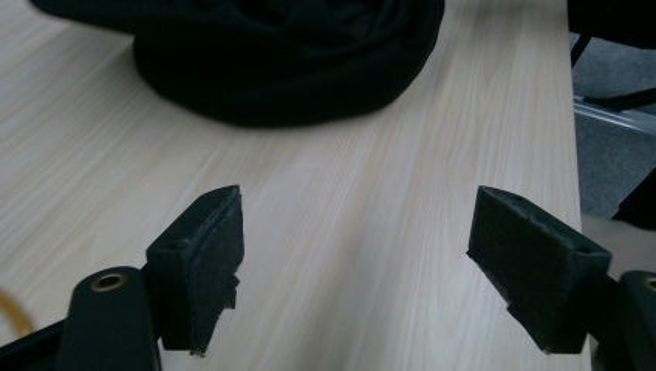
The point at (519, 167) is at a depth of 22.4 cm.
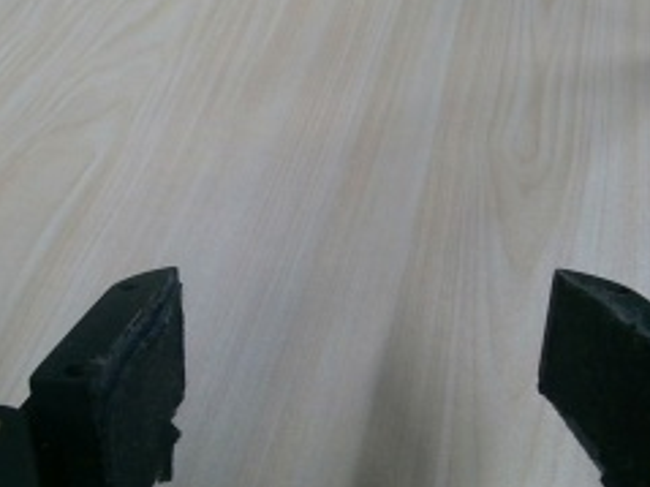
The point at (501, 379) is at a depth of 17.1 cm.
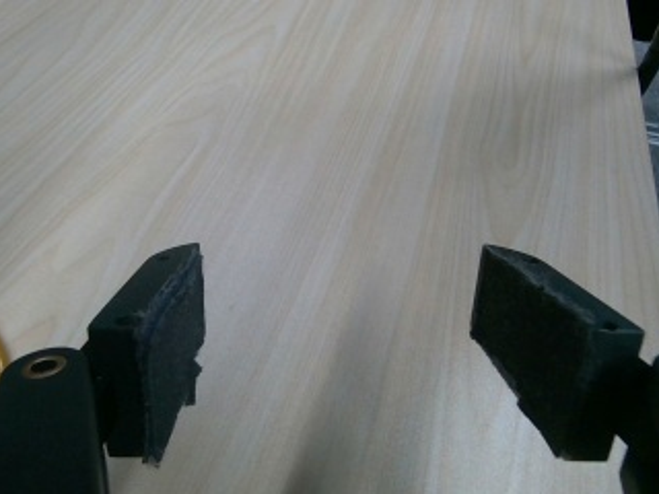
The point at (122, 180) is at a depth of 22.0 cm.
